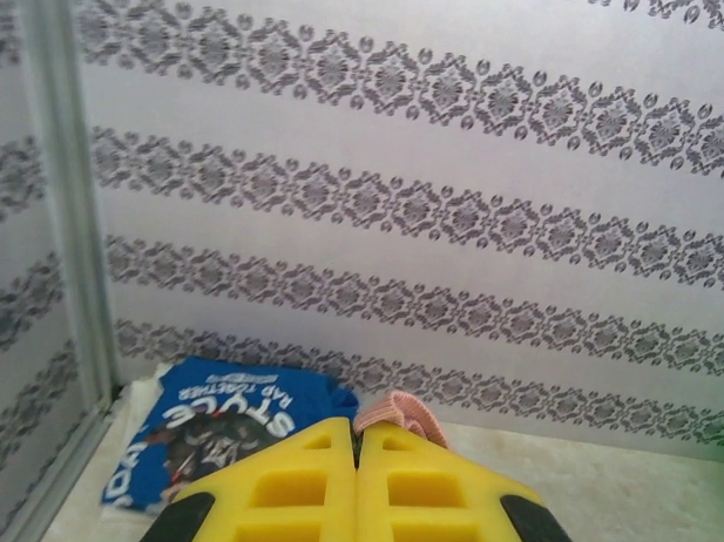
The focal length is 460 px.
| distance camera to the blue t-shirt near (222,420) | 55 centimeters |
| distant one of the spot at (399,454), the spot at (446,141) | the spot at (446,141) |
| the spot at (178,295) depth (from camera) | 61 centimeters |
| Euclidean distance the blue t-shirt near (222,420) to the spot at (264,447) | 6 centimeters |
| the spot at (97,290) distance from the spot at (178,295) | 10 centimeters |
